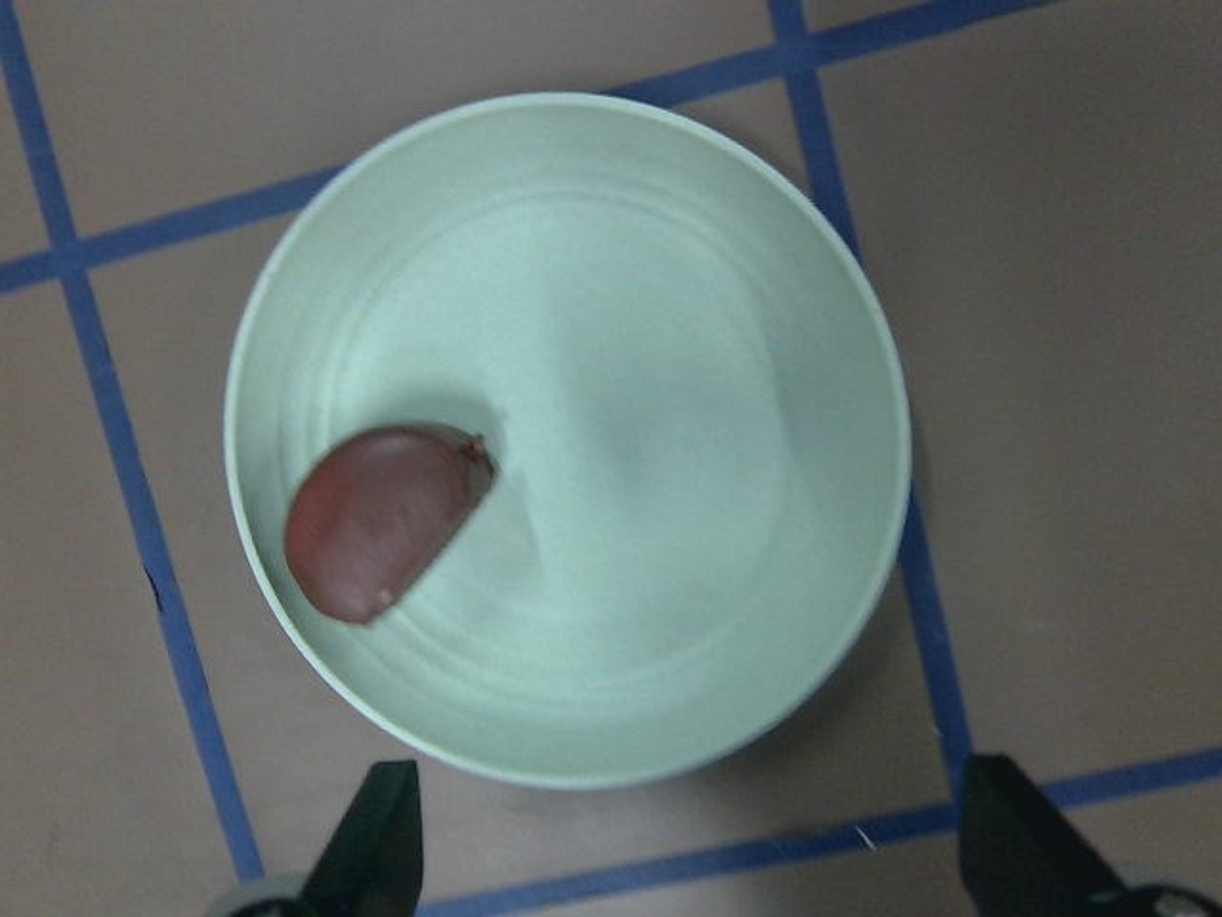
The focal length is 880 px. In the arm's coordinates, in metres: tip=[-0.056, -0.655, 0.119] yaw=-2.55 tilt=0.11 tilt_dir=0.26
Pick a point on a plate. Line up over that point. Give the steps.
Plate: at (575, 277)
Where the gripper would land: (694, 620)
Gap right in the image ≈ -0.037 m
Gap up in the image ≈ 0.105 m
Image right, in the arm's axes = (cos(yaw), sin(yaw)) = (cos(-2.55), sin(-2.55)) = (-0.830, -0.558)
Image up, in the arm's axes = (-sin(yaw), cos(yaw)) = (0.558, -0.830)
Move = gap right * image right + gap up * image up = -0.037 * (-0.830, -0.558) + 0.105 * (0.558, -0.830) = (0.089, -0.067) m
Goal = tip + move = (-0.056, -0.655) + (0.089, -0.067) = (0.033, -0.722) m
Distance to move = sqrt(0.089^2 + (-0.067)^2) = 0.111 m
Lined up to begin with (within 0.02 m)? 0.111 >= 0.02, so no
